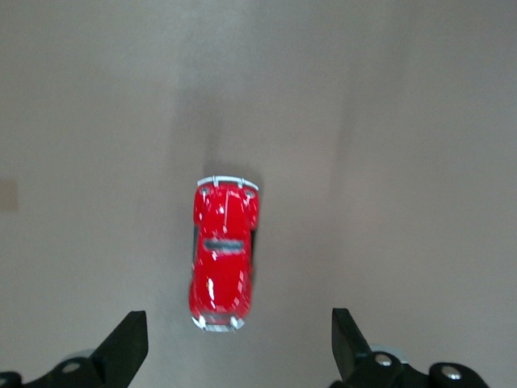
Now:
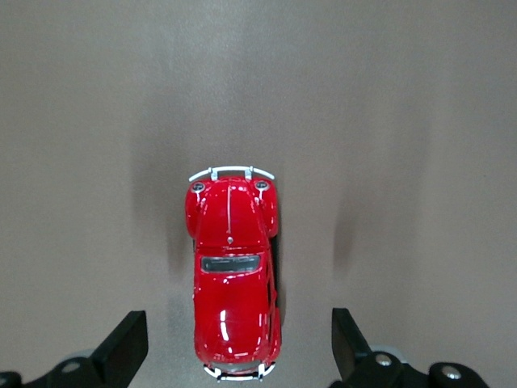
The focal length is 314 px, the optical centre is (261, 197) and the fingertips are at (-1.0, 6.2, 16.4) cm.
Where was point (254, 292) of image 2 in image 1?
[238, 266]
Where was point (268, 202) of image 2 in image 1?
[253, 205]
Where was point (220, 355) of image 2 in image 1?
[207, 309]
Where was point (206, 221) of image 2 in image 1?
[209, 216]
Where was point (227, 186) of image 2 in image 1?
[226, 192]
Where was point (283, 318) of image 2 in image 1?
[255, 284]
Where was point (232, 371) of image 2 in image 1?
[214, 323]
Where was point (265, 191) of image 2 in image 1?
[251, 198]
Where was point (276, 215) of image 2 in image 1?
[257, 213]
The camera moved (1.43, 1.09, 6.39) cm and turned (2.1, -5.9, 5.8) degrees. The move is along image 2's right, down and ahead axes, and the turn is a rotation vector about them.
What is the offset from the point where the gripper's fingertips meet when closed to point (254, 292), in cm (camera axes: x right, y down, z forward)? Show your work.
In image 1: (238, 266)
Lens distortion: small
Corrected for the turn = (238, 266) rotated by (-2.1, 5.9, -5.8) degrees = (278, 278)
Shift in x = 278 - 254 = 24 px
Pixels from centre = 278 - 261 = 17 px
Depth = (focal length * move right - pixels from centre * move ahead) / shift = (314 * 1.43 - 17 * 6.39) / 24 = (449.02 - 108.63) / 24 = 340.39 / 24 = 14.2 cm
Right of the camera = (x - centre x) * depth / focal length = (254 - 261) * 14.2 / 314 = -0.3 cm
Down from the camera = (y - centre y) * depth / focal length = (292 - 197) * 14.2 / 314 = 4.3 cm
From the fingertips = (right, down, depth) - fingertips = (-0.3, 4.3, 14.2) - (-1.0, 6.2, 16.4) = (0.7, -1.9, -2.2) cm
Would closing now pinch that exact spot? no
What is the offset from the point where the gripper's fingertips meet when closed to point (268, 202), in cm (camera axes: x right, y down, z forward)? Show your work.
In image 1: (253, 205)
Lens distortion: small
Corrected for the turn = (253, 205) rotated by (-2.1, 5.9, -5.8) degrees = (287, 216)
Shift in x = 287 - 268 = 19 px
Pixels from centre = 287 - 261 = 26 px
Depth = (focal length * move right - pixels from centre * move ahead) / shift = (314 * 1.43 - 26 * 6.39) / 19 = (449.02 - 166.14) / 19 = 282.88 / 19 = 14.9 cm
Right of the camera = (x - centre x) * depth / focal length = (268 - 261) * 14.9 / 314 = 0.3 cm
Down from the camera = (y - centre y) * depth / focal length = (202 - 197) * 14.9 / 314 = 0.2 cm
From the fingertips = (right, down, depth) - fingertips = (0.3, 0.2, 14.9) - (-1.0, 6.2, 16.4) = (1.3, -6.0, -1.5) cm
Would closing now pinch that exact spot? no
